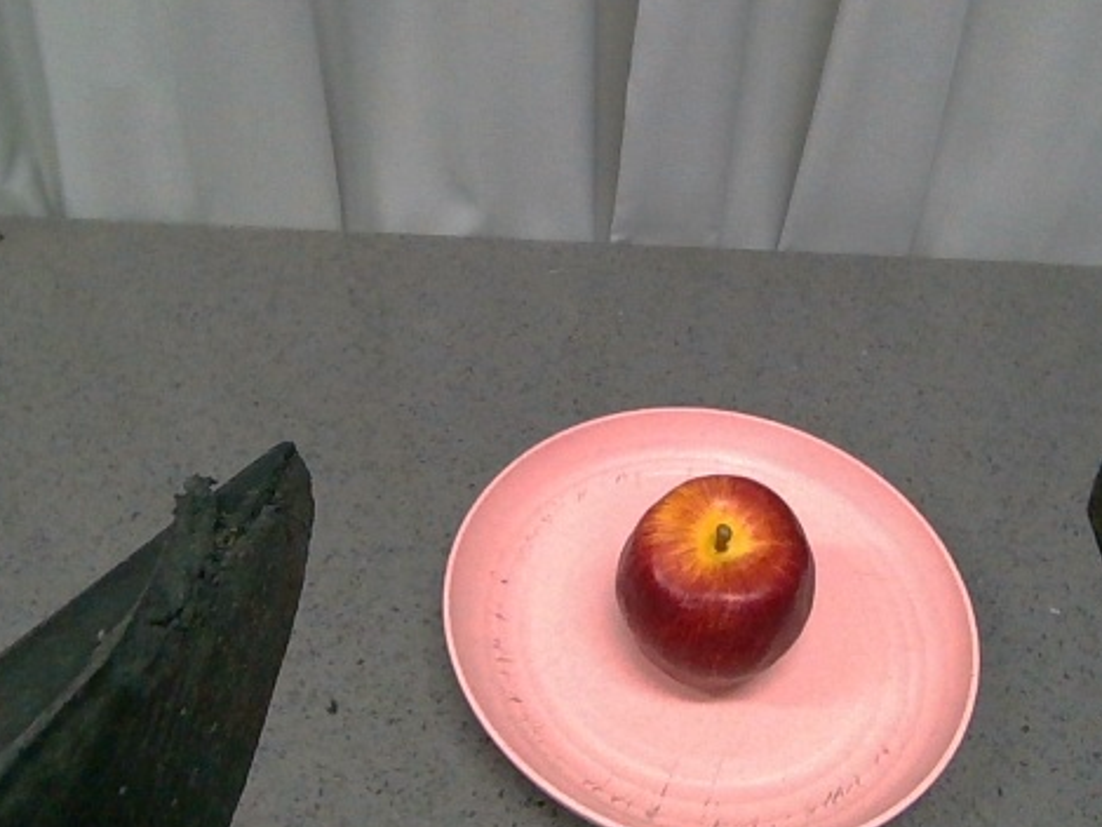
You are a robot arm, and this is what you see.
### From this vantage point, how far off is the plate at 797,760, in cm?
36.7

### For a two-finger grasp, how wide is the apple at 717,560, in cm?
7.7

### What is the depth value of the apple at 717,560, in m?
0.359

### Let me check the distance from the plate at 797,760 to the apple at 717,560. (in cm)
8.8

